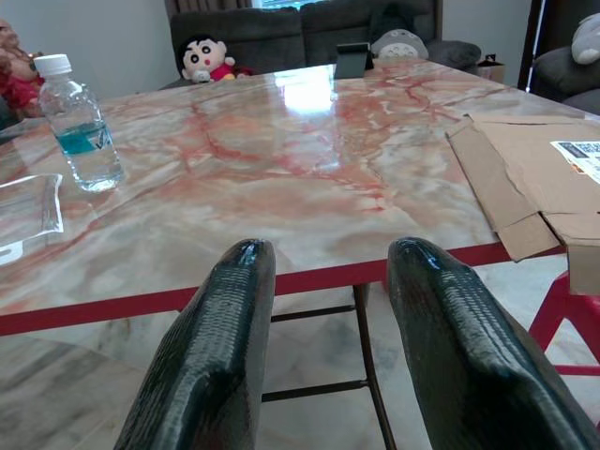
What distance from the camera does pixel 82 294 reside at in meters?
0.26

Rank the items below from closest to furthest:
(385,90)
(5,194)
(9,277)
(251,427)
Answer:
1. (251,427)
2. (9,277)
3. (5,194)
4. (385,90)

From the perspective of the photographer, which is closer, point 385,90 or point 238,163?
point 238,163

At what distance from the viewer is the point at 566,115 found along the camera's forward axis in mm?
450

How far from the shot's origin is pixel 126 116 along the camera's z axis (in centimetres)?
74.8

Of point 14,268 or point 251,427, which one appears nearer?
point 251,427

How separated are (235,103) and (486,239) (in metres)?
0.58

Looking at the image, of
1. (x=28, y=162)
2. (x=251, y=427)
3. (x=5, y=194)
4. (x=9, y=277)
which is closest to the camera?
(x=251, y=427)

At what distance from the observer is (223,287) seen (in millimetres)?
68

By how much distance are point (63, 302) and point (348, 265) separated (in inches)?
7.79

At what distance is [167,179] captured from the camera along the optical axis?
0.43 metres

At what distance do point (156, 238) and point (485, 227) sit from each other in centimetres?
26.0

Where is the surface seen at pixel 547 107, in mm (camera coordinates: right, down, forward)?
(319, -150, 490)

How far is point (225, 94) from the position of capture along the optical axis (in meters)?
0.82

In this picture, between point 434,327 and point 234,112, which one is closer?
point 434,327

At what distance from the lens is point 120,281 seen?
10.71 inches

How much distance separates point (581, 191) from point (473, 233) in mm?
82

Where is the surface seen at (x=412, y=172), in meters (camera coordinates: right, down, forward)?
(0.107, -0.049, 0.368)

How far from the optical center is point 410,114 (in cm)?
52.6

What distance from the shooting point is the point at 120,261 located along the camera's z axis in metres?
0.29

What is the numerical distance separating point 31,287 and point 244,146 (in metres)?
0.29

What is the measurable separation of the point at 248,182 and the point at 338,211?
0.12 meters

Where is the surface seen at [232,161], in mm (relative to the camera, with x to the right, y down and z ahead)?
(-84, -72, 450)
